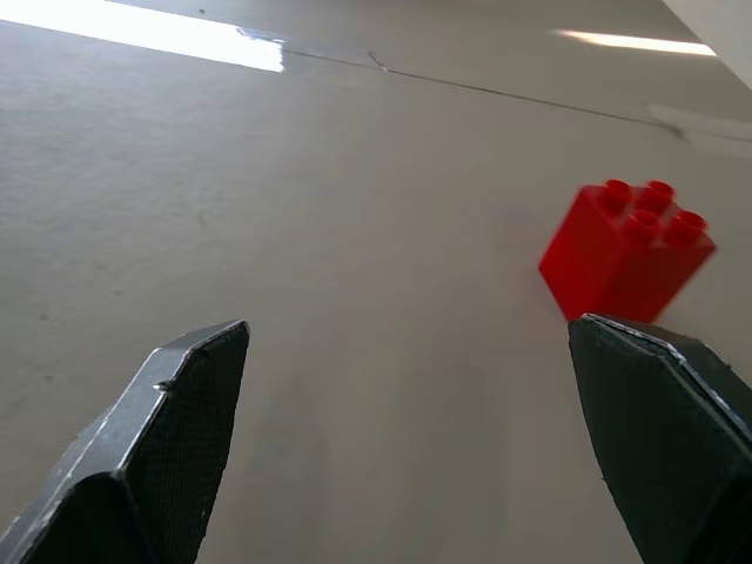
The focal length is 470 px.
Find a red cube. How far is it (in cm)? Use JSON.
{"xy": [628, 250], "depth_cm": 13.7}
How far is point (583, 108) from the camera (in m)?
0.28
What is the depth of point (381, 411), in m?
0.12
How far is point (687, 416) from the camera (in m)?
0.06
